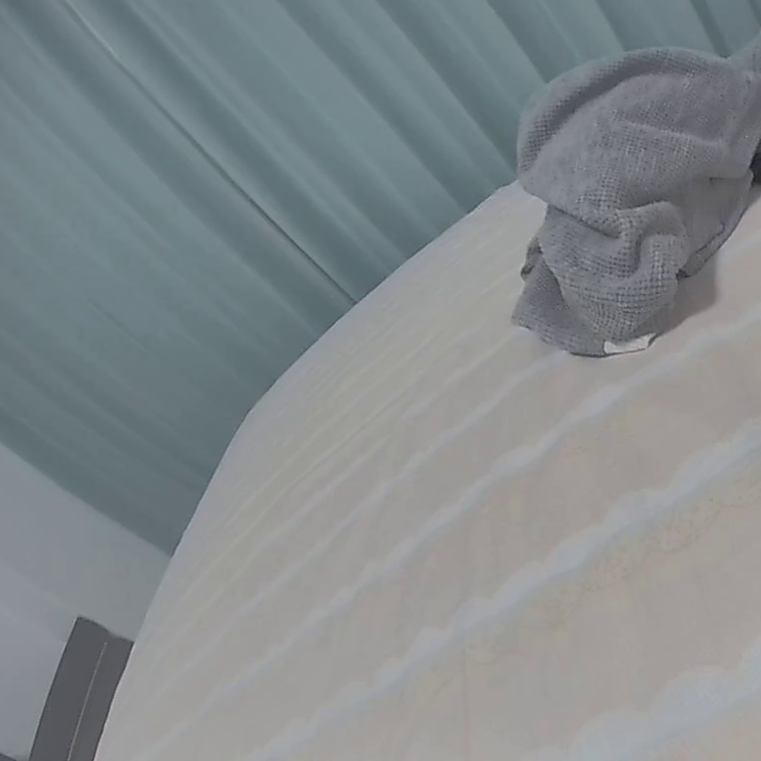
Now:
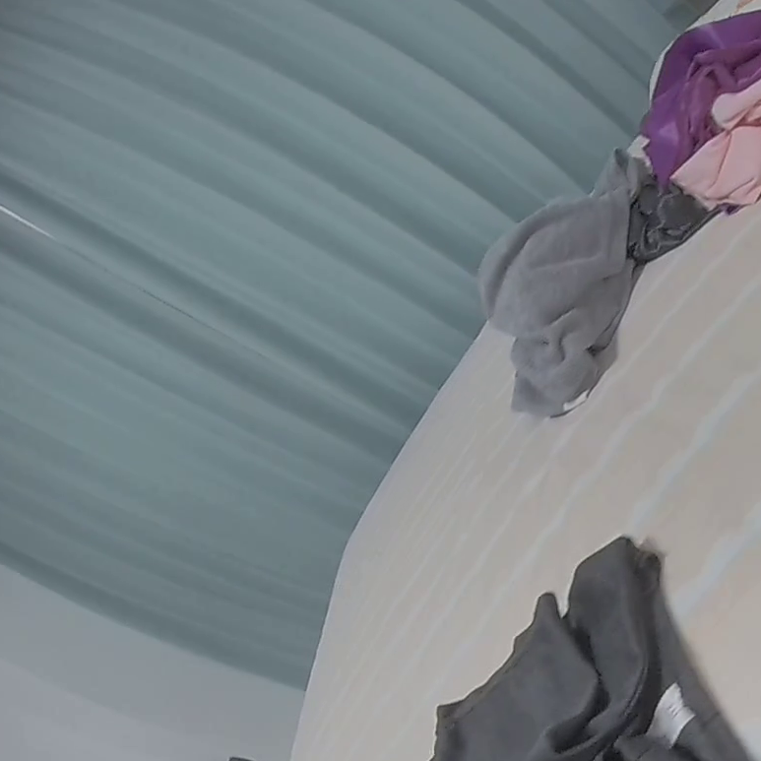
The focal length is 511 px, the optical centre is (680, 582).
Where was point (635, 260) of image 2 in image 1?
[759, 173]
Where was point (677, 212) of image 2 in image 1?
out of view
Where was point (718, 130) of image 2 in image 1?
out of view
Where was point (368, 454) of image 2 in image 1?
[303, 316]
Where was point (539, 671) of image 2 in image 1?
out of view
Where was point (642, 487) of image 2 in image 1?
out of view
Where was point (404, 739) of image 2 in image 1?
out of view
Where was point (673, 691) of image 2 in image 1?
out of view
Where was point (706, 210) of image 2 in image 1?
out of view
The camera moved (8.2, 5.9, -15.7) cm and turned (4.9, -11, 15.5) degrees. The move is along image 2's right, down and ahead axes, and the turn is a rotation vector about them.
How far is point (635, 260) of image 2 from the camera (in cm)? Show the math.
Same point in image 1: (759, 173)
Lens distortion: too large to triangulate
Estimated depth ≈ 46.5 cm
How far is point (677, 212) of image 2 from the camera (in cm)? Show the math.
Same point in image 1: out of view, so can't triangulate
Estimated depth ≈ 41.7 cm
